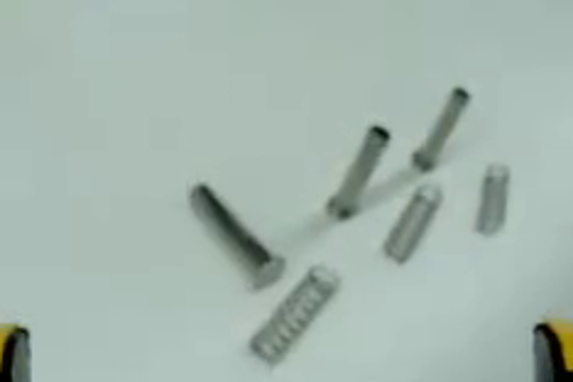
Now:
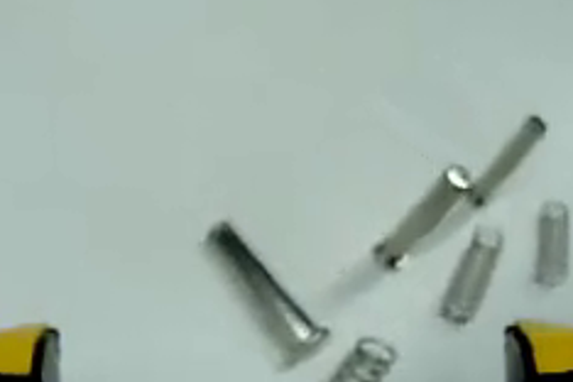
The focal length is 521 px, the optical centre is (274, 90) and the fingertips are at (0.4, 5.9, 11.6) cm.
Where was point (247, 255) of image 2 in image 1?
[219, 208]
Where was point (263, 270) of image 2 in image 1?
[232, 218]
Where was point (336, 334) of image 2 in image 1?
[292, 263]
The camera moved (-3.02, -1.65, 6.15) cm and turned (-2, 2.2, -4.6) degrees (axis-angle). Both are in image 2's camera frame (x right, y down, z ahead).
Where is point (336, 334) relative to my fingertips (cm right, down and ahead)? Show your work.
Match in image 1: (292, 263)
Lens distortion: too large to triangulate
Depth by eye: about 18.0 cm
Right of the camera: about 2.3 cm
Down from the camera: about 9.2 cm
From the fingertips = (right, down, depth) - fingertips = (2.3, 9.2, 18.0) - (0.4, 5.9, 11.6) = (1.9, 3.3, 6.4) cm
Would closing now pinch that exact spot? no
